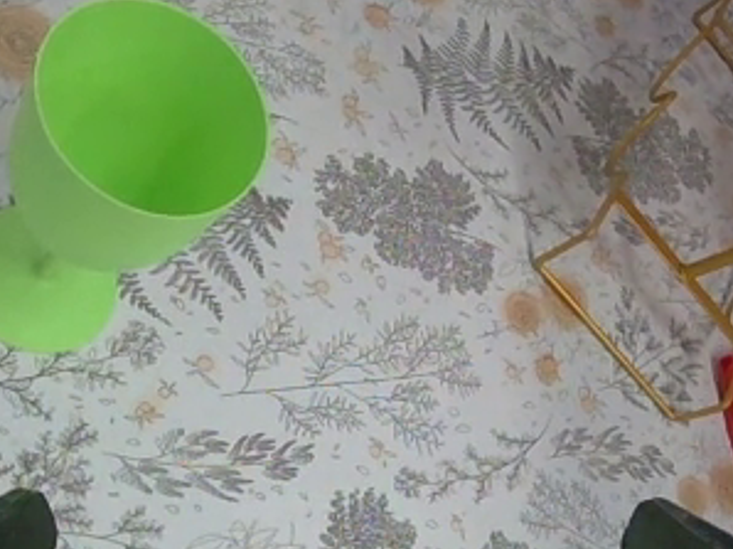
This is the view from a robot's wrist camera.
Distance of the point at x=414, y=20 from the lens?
The camera is 66.0 cm from the point at x=414, y=20.
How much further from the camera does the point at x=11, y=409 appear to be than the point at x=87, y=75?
It's 6.3 cm farther away.
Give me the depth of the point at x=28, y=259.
45.3 cm from the camera.
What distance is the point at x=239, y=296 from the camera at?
Its depth is about 51.2 cm.
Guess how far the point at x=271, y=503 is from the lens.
Roughly 47.7 cm from the viewpoint.
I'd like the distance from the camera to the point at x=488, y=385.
58.1 cm.
